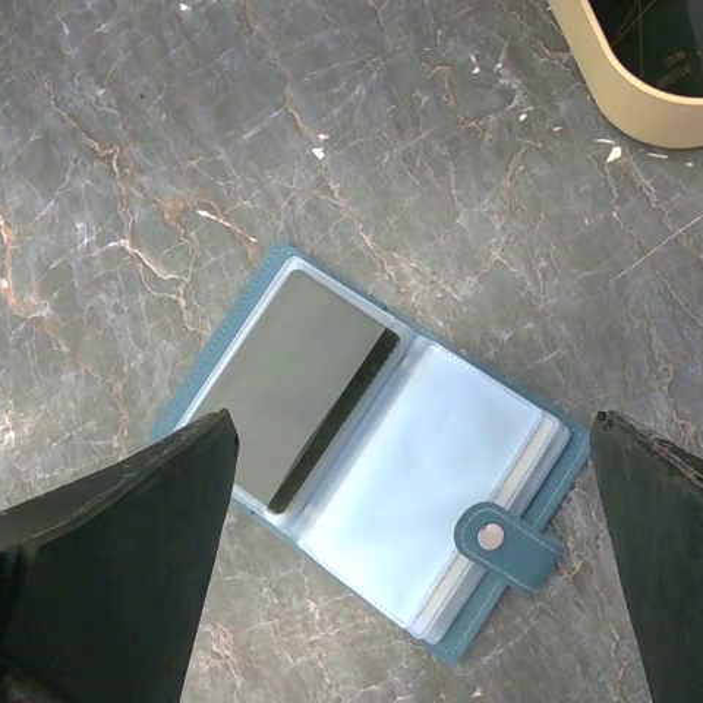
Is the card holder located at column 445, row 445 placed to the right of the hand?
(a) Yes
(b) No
(a)
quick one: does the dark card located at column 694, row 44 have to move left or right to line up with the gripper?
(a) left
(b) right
(a)
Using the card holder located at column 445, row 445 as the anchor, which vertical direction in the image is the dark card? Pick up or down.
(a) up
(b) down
(a)
